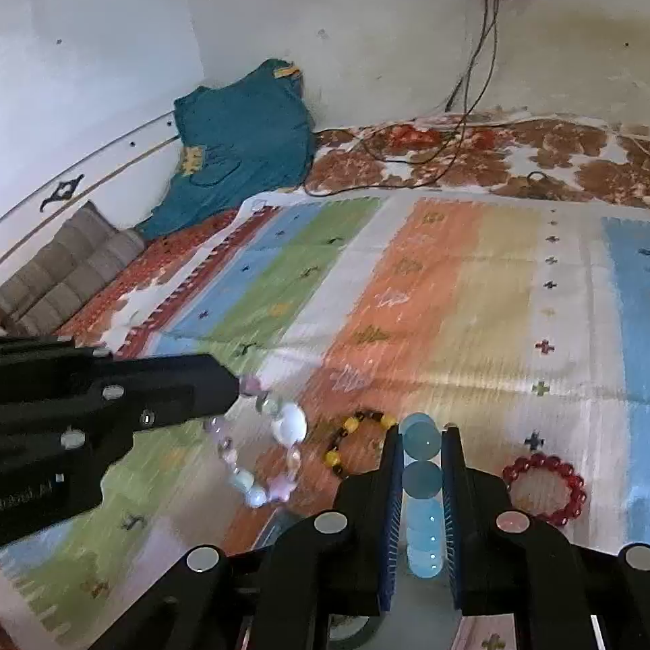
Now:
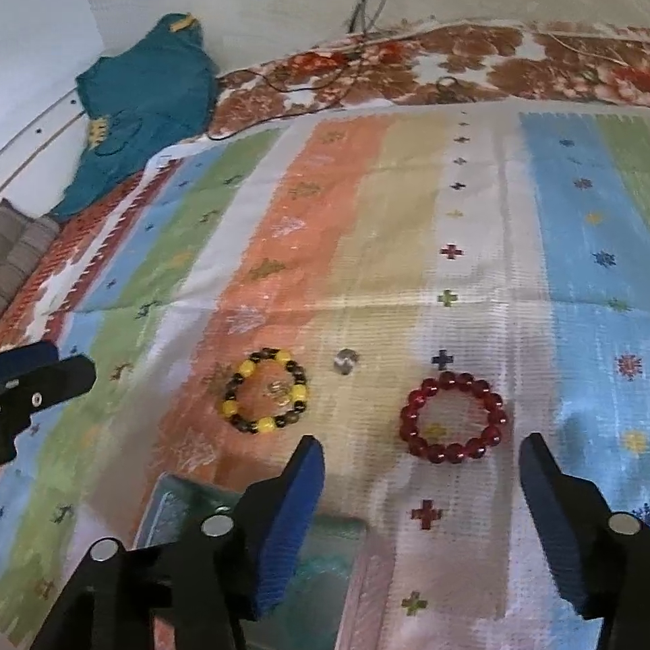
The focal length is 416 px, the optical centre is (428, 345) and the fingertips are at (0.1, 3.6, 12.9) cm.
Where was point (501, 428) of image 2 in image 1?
[581, 505]
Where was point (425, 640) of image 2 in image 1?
out of view
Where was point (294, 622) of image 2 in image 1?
out of view
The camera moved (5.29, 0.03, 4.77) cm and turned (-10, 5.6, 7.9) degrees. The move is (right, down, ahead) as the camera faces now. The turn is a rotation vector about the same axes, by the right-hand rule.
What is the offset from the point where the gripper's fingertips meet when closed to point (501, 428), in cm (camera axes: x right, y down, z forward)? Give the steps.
In image 1: (581, 505)
Lens distortion: too large to triangulate
Depth by eye ~ 27.3 cm
Right of the camera ~ 4.9 cm
Down from the camera ~ 5.6 cm
Offset = (right, down, depth) - fingertips = (4.9, 5.6, 27.3) - (0.1, 3.6, 12.9) = (4.8, 2.0, 14.4) cm
If I closed now, would that point be between the fingertips? no
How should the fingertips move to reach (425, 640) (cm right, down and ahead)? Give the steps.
In image 1: out of view, so can't triangulate
Depth by eye ~ 19.4 cm
Right of the camera ~ -0.2 cm
Down from the camera ~ 16.8 cm
Offset = (right, down, depth) - fingertips = (-0.2, 16.8, 19.4) - (0.1, 3.6, 12.9) = (-0.3, 13.2, 6.5) cm
If I closed now, would that point be between the fingertips? no
